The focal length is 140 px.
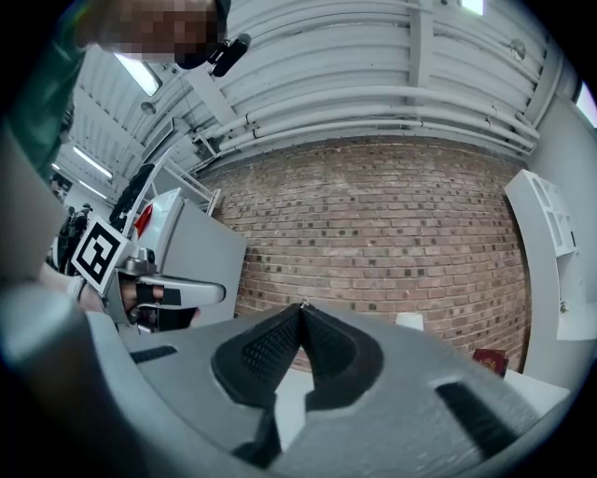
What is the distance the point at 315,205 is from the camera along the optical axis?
0.960 meters

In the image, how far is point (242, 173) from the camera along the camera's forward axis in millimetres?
1388

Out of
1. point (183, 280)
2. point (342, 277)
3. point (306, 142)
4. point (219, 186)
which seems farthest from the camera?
point (219, 186)

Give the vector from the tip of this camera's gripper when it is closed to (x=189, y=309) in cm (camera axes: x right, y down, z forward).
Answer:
(-14.4, 5.0, 4.3)

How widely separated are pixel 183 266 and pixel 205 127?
1984 millimetres

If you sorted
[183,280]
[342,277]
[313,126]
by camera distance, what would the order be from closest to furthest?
1. [183,280]
2. [342,277]
3. [313,126]

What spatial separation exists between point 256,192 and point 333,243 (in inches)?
31.67

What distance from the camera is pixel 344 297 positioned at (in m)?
0.697

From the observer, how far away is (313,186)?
103.0 centimetres

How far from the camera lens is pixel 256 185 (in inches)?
48.49

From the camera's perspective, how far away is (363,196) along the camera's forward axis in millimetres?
880

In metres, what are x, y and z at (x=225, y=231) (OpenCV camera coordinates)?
(-0.421, -0.013, 0.731)

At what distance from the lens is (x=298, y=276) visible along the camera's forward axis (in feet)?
2.666

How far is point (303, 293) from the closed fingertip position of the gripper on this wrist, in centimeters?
71.9

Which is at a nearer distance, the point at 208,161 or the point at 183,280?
the point at 183,280

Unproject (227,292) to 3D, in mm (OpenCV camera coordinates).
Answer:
(-425, 337, 726)

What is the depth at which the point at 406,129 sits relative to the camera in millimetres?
995

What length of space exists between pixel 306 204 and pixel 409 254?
72.0cm

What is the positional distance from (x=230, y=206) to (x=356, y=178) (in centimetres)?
111.0

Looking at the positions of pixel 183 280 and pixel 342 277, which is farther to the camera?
pixel 342 277

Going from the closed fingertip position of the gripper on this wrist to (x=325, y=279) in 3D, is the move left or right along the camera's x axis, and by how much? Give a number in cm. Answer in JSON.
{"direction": "right", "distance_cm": 14.2}

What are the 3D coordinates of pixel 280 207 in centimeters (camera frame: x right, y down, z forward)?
(-15.5, -20.1, 104.5)

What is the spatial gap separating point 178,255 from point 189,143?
5.549 ft

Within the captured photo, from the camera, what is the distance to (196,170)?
1644mm

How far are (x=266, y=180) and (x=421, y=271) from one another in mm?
1329

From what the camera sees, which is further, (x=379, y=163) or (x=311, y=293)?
(x=379, y=163)

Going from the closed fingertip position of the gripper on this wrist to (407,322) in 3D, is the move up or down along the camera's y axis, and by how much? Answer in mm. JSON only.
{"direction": "down", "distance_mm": 314}
